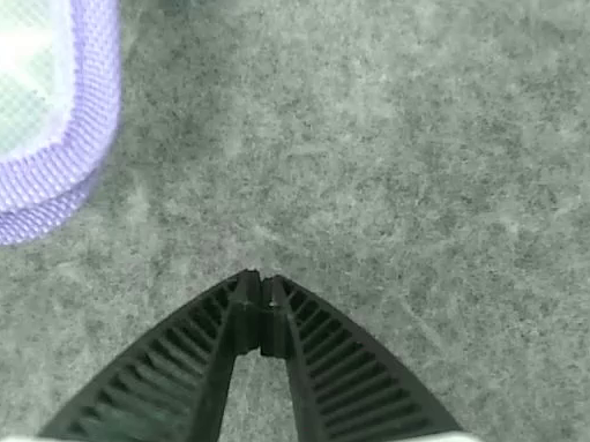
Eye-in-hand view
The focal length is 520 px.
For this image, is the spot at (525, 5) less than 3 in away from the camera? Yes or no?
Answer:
no
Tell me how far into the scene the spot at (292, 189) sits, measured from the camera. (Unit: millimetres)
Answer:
Close to 138 mm.
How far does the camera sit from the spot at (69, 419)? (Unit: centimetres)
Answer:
Approximately 8.1 cm.
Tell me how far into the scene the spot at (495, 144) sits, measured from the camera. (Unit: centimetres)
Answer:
The camera is 14.1 cm from the spot at (495, 144).
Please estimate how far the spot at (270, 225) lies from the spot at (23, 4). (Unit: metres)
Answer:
approx 0.088 m
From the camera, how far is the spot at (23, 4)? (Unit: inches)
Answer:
The depth is 5.4 in.
